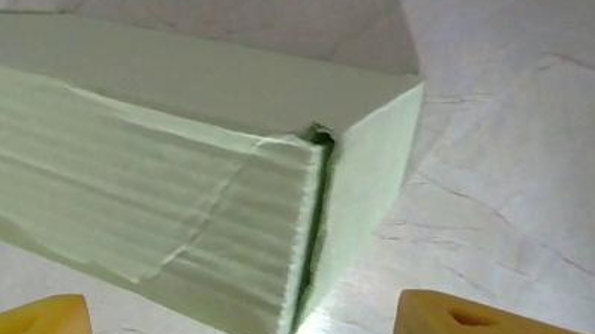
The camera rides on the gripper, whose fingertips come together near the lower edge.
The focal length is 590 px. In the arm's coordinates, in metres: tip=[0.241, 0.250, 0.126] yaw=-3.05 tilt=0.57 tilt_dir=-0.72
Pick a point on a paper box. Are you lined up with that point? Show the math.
Paper box: at (104, 162)
Spot straight below the gripper: (269, 297)
Offset right in the image: about -0.034 m
Offset up in the image: about 0.023 m
Image right, in the arm's axes = (cos(yaw), sin(yaw)) = (cos(-3.05), sin(-3.05)) = (-0.996, -0.091)
Image up, in the arm's axes = (-sin(yaw), cos(yaw)) = (0.091, -0.996)
Move = offset right * image right + offset up * image up = -0.034 * (-0.996, -0.091) + 0.023 * (0.091, -0.996) = (0.036, -0.020) m
Target = tip + move = (0.241, 0.250) + (0.036, -0.020) = (0.277, 0.230) m
Length of the move = sqrt(0.036^2 + (-0.020)^2) = 0.041 m
Lined up (within 0.02 m)? 0.041 >= 0.02, so no
